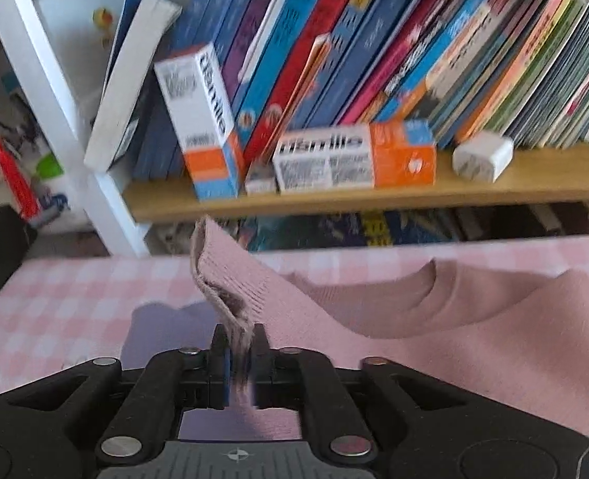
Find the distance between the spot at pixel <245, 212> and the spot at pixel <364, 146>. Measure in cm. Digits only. 13
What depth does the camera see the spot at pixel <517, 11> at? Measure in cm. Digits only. 28
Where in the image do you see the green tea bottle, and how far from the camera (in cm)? no green tea bottle visible
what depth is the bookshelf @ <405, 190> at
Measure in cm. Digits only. 33
